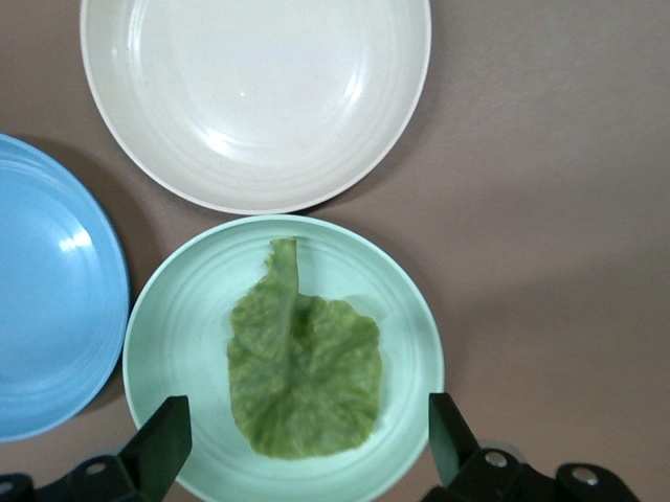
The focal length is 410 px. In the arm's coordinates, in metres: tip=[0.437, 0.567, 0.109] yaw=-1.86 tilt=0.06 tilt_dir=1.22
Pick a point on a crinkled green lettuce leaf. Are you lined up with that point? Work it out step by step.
Crinkled green lettuce leaf: pixel (304, 352)
Where the gripper would land: (328, 332)
Offset right in the picture ≈ -0.015 m
Offset up in the picture ≈ -0.014 m
Picture right, in the arm's axes = (cos(yaw), sin(yaw)) = (cos(-1.86), sin(-1.86)) = (-0.285, -0.958)
Picture up, in the arm's axes = (-sin(yaw), cos(yaw)) = (0.958, -0.285)
Move = offset right * picture right + offset up * picture up = -0.015 * (-0.285, -0.958) + (-0.014) * (0.958, -0.285) = (-0.009, 0.018) m
Target = tip + move = (0.437, 0.567) + (-0.009, 0.018) = (0.428, 0.585) m
Distance to move = sqrt((-0.009)^2 + 0.018^2) = 0.02012 m
Lined up (within 0.02 m)? 0.02012 >= 0.02, so no
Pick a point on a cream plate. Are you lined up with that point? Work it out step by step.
Cream plate: pixel (257, 107)
Where the gripper would land: (328, 332)
Offset right in the picture ≈ -0.042 m
Offset up in the picture ≈ 0.139 m
Picture right, in the arm's axes = (cos(yaw), sin(yaw)) = (cos(-1.86), sin(-1.86)) = (-0.285, -0.958)
Picture up, in the arm's axes = (-sin(yaw), cos(yaw)) = (0.958, -0.285)
Move = offset right * picture right + offset up * picture up = -0.042 * (-0.285, -0.958) + 0.139 * (0.958, -0.285) = (0.145, 0.001) m
Target = tip + move = (0.437, 0.567) + (0.145, 0.001) = (0.582, 0.568) m
Distance to move = sqrt(0.145^2 + 0.001^2) = 0.145 m
Lined up (within 0.02 m)? 0.145 >= 0.02, so no
